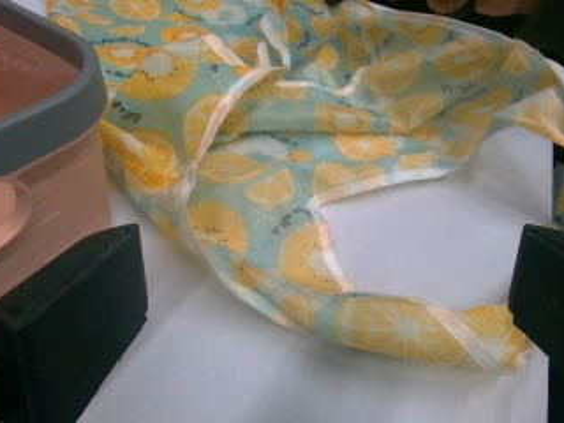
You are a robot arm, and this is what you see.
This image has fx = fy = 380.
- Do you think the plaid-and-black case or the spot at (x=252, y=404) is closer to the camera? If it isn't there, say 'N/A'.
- N/A
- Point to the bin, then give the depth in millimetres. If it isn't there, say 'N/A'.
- (x=25, y=133), 114 mm
